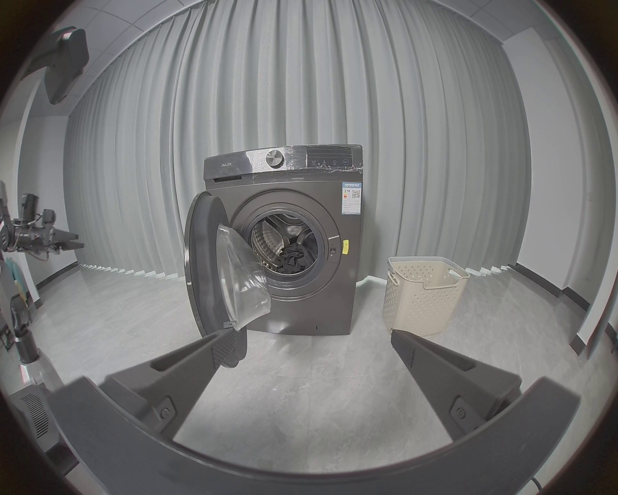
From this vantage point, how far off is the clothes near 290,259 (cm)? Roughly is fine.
~82 cm

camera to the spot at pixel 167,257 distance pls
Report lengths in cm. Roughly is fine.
~127 cm

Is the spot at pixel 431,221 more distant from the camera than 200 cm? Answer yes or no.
no

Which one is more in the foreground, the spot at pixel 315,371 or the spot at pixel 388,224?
the spot at pixel 315,371

